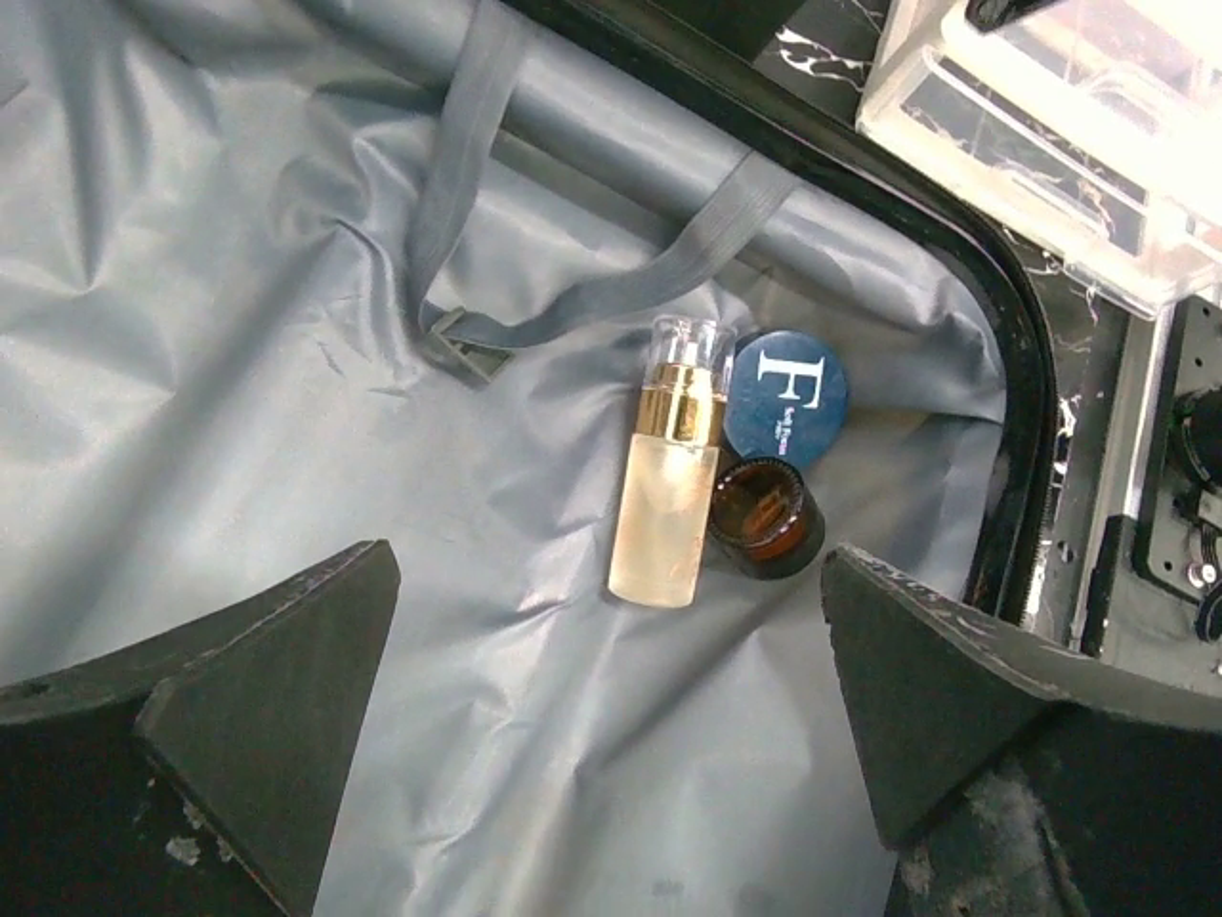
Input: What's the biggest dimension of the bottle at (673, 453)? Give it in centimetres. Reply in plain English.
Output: It's about 11.9 centimeters long.
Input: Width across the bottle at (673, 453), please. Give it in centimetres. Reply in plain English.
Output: About 3.7 centimeters, judging by the image.
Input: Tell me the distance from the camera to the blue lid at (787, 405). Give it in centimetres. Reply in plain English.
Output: Close to 33.4 centimeters.
